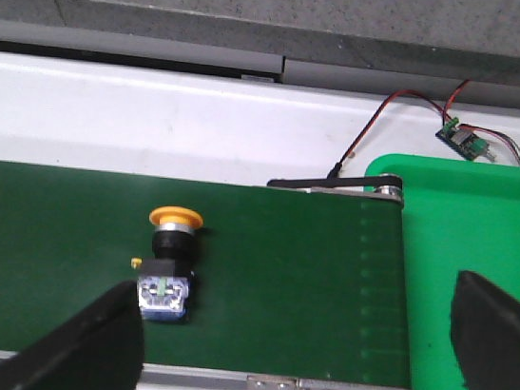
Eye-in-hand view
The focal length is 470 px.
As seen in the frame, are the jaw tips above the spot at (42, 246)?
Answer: No
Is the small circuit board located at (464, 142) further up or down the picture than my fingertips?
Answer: Up
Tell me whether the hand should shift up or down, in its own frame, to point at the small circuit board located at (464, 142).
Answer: Down
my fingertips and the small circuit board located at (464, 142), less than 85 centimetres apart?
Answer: Yes
